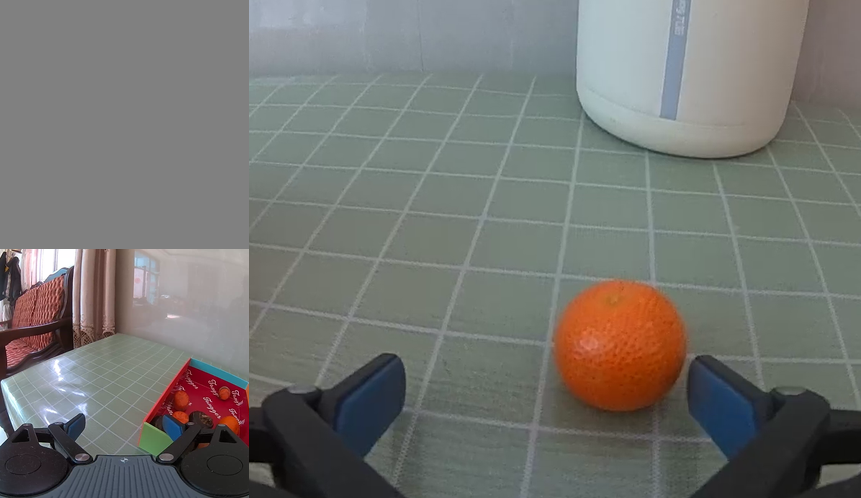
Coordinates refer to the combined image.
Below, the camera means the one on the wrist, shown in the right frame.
Query: Now determine: the small round orange mandarin located at (x=618, y=344) or the green checked tablecloth located at (x=850, y=250), which is farther from the camera?
Result: the green checked tablecloth
Query: Now determine: point (x=360, y=77) or point (x=589, y=210), which is farther from the camera?
Result: point (x=360, y=77)
Query: Now determine: point (x=843, y=253) or point (x=441, y=488), which is farther from the camera?
Result: point (x=843, y=253)
Query: So how far away from us is point (x=656, y=170) in this picture in millimeters?
Result: 269 mm
Query: How far does point (x=746, y=72) lie from the point of view of this shot in millimeters?
Result: 245 mm
Query: How far does point (x=749, y=197) lie from the point of view of this shot in millimeters?
Result: 252 mm
